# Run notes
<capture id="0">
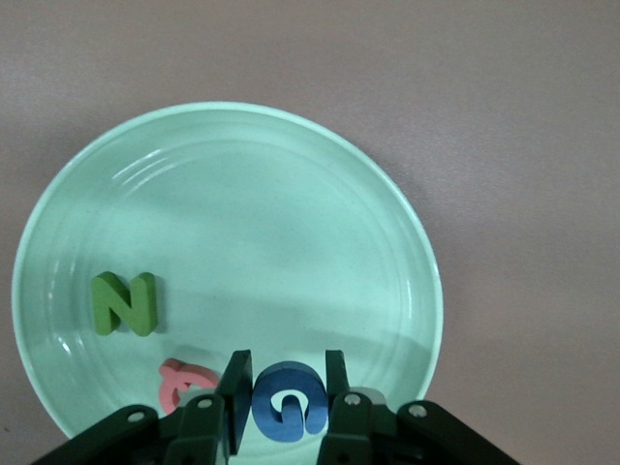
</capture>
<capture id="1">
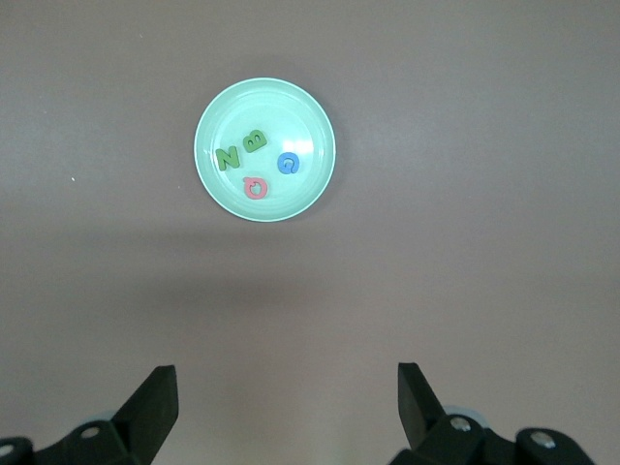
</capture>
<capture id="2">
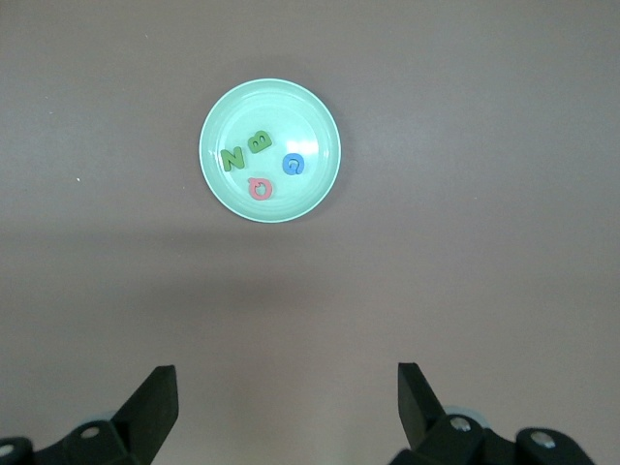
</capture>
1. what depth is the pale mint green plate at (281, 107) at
21.0 in
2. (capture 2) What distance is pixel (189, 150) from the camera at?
21.6 in
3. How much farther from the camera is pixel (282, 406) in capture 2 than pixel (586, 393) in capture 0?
15.8 in
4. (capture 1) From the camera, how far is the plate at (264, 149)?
21.4 in
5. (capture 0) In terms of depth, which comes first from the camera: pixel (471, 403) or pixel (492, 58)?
Pixel (492, 58)
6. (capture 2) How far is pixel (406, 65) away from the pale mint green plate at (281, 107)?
7.3 in
